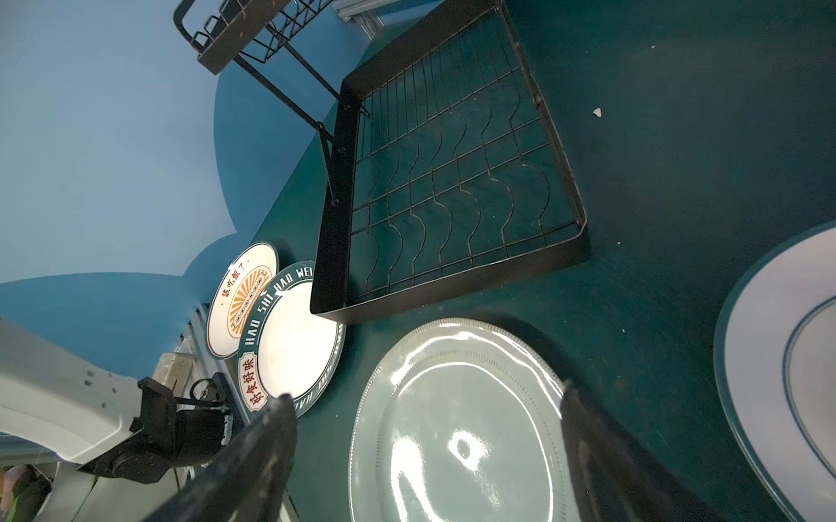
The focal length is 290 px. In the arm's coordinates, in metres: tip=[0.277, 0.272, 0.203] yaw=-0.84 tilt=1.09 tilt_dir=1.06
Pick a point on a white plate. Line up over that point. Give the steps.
White plate: at (767, 318)
Going straight down, the gripper lands at: (539, 414)
Gap right in the picture ≈ 0.146 m
Gap up in the picture ≈ 0.046 m
Picture right, in the arm's axes = (cos(yaw), sin(yaw)) = (cos(-0.84), sin(-0.84)) = (0.667, -0.745)
Picture up, in the arm's axes = (-sin(yaw), cos(yaw)) = (0.745, 0.667)
Move = gap right × picture right + gap up × picture up = 0.146 × (0.667, -0.745) + 0.046 × (0.745, 0.667) = (0.132, -0.078) m
Target = tip + move = (0.277, 0.272) + (0.132, -0.078) = (0.409, 0.194) m
Length of the move = √(0.132² + (-0.078)²) = 0.153 m
Already lined up (within 0.02 m)? 0.153 ≥ 0.02, so no
